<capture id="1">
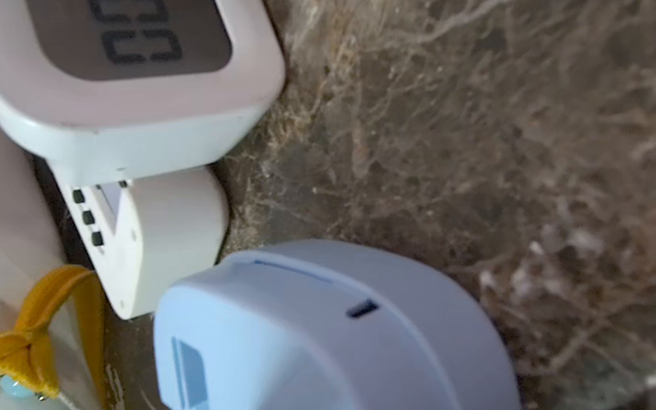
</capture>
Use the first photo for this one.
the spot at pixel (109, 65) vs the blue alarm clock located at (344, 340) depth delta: 3.1 centimetres
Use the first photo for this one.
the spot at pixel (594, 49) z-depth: 7.5 centimetres
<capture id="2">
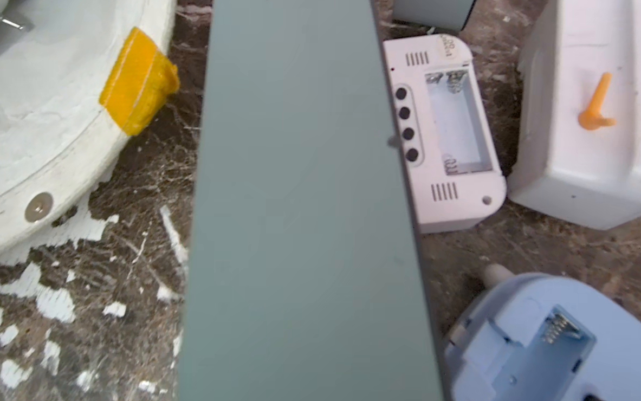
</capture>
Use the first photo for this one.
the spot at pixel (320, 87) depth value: 12.8 centimetres
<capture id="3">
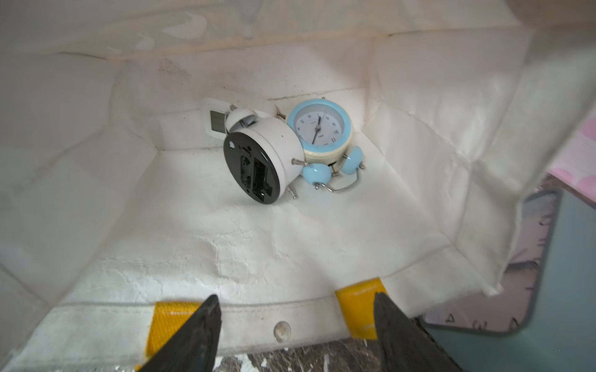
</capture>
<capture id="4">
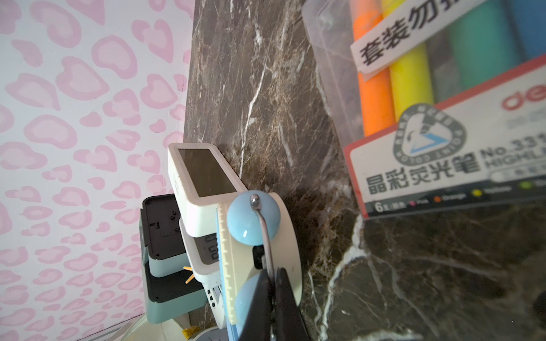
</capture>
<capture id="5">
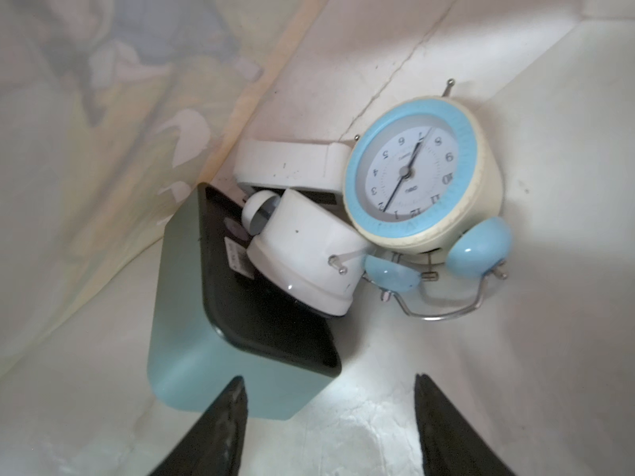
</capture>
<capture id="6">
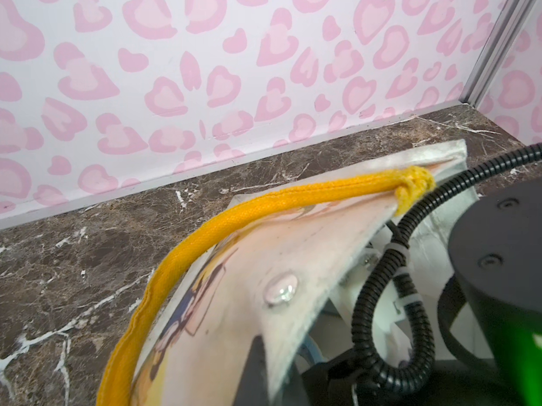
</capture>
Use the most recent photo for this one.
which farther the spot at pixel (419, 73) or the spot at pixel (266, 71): the spot at pixel (419, 73)
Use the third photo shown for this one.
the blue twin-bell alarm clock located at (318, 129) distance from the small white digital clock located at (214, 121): 12.0 centimetres
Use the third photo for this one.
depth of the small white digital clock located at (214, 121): 23.8 centimetres
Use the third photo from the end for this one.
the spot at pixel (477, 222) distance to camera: 8.3 centimetres
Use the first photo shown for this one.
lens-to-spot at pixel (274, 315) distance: 9.2 centimetres
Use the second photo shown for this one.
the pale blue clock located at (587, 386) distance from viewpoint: 13.6 centimetres
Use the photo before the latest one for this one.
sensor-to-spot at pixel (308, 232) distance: 16.6 centimetres
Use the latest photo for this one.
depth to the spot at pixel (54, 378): 32.9 centimetres
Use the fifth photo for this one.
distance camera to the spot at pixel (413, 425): 14.3 centimetres
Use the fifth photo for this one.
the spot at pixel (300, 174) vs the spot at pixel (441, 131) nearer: the spot at pixel (441, 131)
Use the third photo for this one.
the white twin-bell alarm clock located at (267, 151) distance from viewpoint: 19.5 centimetres
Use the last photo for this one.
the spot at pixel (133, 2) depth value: 34.2 centimetres
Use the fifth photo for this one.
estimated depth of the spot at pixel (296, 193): 17.7 centimetres
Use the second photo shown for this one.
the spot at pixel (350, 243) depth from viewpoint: 6.7 centimetres
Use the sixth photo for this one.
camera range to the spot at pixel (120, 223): 45.0 centimetres
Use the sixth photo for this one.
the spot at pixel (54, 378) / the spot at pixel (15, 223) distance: 25.3 centimetres
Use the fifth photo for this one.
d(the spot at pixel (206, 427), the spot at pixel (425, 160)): 13.9 centimetres
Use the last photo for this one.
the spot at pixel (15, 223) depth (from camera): 45.4 centimetres
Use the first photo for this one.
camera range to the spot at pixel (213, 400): 11.4 centimetres
